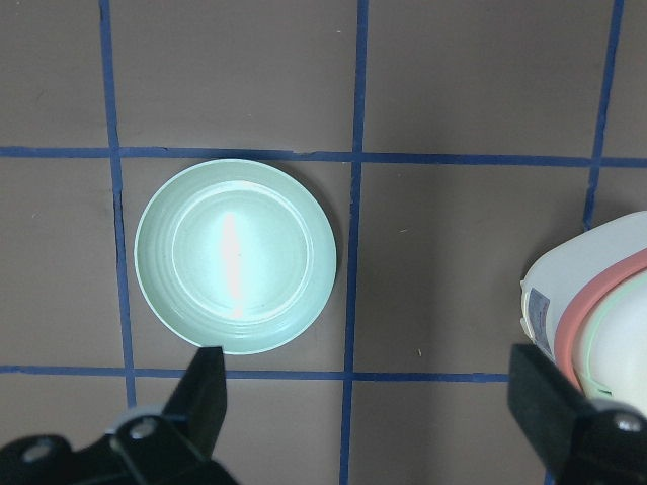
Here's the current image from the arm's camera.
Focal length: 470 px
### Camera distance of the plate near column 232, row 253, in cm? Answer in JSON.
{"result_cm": 48.8}

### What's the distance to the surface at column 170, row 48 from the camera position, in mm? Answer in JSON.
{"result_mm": 462}

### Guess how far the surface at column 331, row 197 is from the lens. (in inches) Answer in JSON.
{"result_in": 19.0}

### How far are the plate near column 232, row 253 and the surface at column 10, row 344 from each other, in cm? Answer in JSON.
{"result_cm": 26.2}

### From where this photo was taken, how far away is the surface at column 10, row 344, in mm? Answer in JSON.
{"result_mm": 506}

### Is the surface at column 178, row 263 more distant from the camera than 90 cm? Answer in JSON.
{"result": false}

